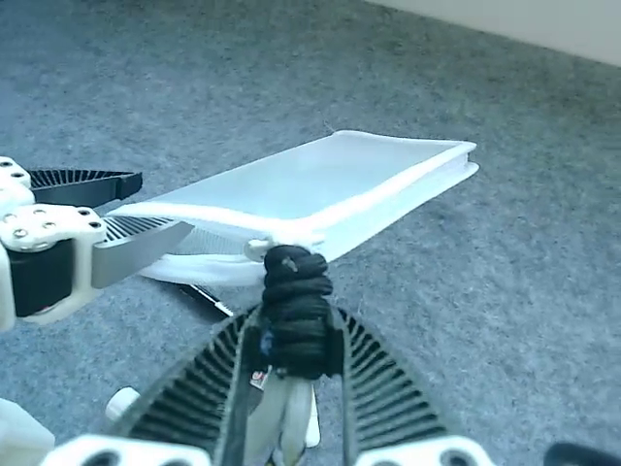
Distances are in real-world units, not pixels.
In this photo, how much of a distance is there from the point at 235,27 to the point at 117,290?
13.53 inches

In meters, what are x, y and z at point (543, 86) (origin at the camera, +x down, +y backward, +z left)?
(-0.140, -0.419, -0.211)

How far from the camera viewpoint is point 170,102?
0.44 m

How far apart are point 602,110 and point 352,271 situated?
27.9 cm

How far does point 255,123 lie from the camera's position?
0.42 m

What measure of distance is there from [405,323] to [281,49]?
13.40 inches

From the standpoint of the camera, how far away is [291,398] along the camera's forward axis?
0.11 metres

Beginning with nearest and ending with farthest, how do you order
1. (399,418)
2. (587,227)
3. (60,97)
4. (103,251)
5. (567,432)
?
(399,418), (103,251), (567,432), (587,227), (60,97)

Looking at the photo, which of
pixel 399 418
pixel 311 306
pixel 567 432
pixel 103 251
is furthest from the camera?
pixel 567 432

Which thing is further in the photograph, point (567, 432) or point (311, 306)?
point (567, 432)

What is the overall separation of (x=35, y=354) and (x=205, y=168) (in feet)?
0.62

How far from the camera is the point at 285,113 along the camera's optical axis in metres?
0.43

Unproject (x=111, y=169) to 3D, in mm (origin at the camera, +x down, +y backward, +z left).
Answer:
(-57, -394, 190)

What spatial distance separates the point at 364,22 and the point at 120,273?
43.3cm

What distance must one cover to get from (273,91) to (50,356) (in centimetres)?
30.2

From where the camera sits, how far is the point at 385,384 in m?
0.09

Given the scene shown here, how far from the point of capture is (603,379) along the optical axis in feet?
0.88

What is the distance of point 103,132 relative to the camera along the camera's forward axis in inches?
16.66

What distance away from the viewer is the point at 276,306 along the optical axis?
11.6cm

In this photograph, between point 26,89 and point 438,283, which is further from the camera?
point 26,89

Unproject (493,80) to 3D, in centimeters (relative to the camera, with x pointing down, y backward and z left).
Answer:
(-15.1, -43.3, -16.8)

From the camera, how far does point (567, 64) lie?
1.423ft

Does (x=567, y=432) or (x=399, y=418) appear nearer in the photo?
(x=399, y=418)
